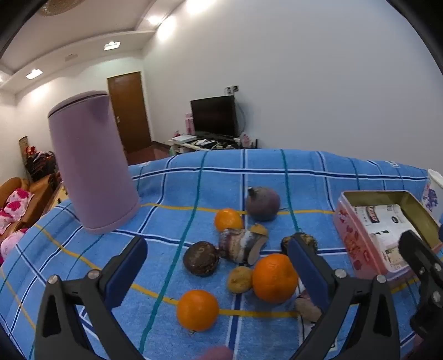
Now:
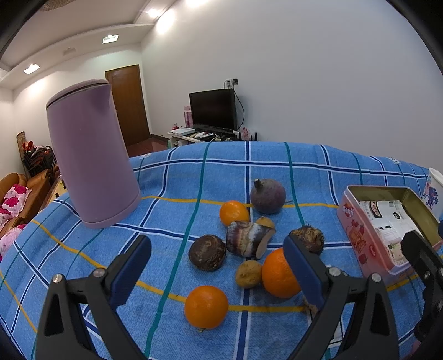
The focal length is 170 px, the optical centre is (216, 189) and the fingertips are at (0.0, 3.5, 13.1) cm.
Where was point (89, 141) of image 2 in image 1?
[90, 150]
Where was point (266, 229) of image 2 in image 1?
[257, 237]
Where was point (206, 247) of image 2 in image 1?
[200, 253]
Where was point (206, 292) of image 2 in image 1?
[197, 296]
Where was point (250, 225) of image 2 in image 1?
[242, 232]
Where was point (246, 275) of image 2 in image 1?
[236, 281]
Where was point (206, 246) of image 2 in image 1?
[199, 252]
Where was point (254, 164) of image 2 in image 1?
[250, 172]
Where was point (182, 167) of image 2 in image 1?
[180, 175]
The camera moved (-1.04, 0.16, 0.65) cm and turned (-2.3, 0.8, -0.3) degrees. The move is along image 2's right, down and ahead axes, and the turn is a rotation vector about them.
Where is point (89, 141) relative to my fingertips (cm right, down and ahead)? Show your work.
Match in image 1: (90, 150)
Lens distortion: too large to triangulate
Depth: about 18.2 cm
Right of the camera: about -17.9 cm
Down from the camera: about -6.8 cm
Offset = (right, down, depth) - fingertips = (-17.9, -6.8, 18.2) - (0.0, 3.5, 13.1) = (-17.9, -10.3, 5.1) cm
Between the fingers? no
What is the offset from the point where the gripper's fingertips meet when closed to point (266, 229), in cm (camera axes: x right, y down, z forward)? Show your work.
Match in image 1: (257, 237)
Lens distortion: too large to triangulate
Depth: about 16.7 cm
Right of the camera: about 5.1 cm
Down from the camera: about 4.2 cm
Offset = (right, down, depth) - fingertips = (5.1, 4.2, 16.7) - (0.0, 3.5, 13.1) = (5.1, 0.7, 3.6) cm
Between the fingers? no
